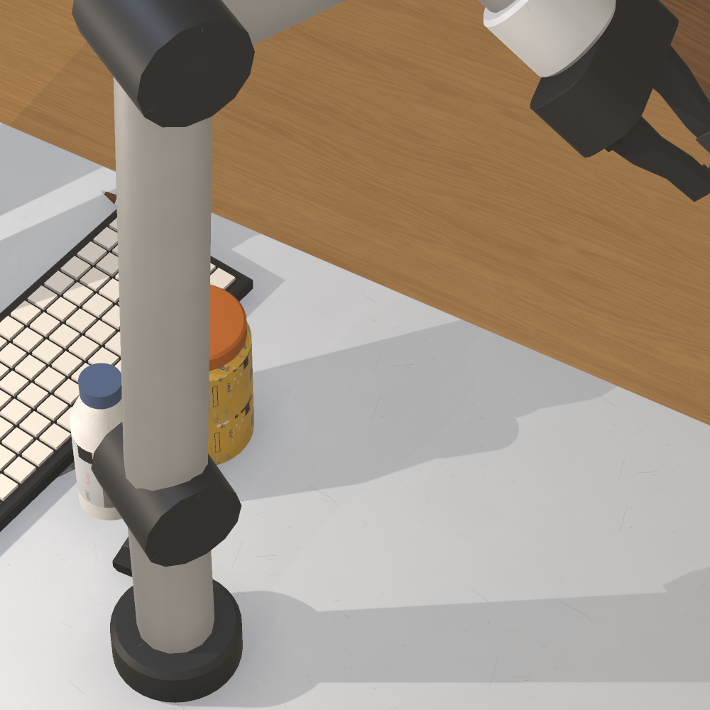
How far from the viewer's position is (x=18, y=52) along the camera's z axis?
3358mm

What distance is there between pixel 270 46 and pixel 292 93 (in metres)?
0.095

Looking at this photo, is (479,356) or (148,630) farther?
(479,356)

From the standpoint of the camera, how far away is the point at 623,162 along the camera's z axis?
3.240 m

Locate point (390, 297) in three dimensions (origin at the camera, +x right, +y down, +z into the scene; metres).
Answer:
(0.027, -0.044, 1.927)

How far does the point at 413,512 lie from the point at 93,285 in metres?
0.311

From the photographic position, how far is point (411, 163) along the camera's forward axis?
10.610 feet

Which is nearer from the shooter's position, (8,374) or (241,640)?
(241,640)

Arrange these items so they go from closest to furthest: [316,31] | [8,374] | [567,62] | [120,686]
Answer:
[567,62], [120,686], [8,374], [316,31]

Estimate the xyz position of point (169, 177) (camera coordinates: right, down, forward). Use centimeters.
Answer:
(-9.8, -9.4, 134.0)

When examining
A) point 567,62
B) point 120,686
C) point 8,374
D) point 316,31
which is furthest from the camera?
point 316,31

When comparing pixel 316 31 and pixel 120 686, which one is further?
pixel 316 31

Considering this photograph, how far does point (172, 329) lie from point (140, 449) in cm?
11.4

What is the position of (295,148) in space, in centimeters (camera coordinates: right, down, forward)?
(-7.7, -26.5, 324.9)

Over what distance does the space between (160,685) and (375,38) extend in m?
1.836

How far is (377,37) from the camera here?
11.109 feet

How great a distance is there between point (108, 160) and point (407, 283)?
433mm

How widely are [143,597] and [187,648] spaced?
5.6 centimetres

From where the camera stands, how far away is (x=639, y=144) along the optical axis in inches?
63.24

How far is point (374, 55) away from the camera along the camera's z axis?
132.43 inches

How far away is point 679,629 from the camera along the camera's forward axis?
173.4 centimetres

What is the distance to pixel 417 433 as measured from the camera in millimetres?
1842

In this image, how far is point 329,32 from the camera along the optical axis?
3.391m
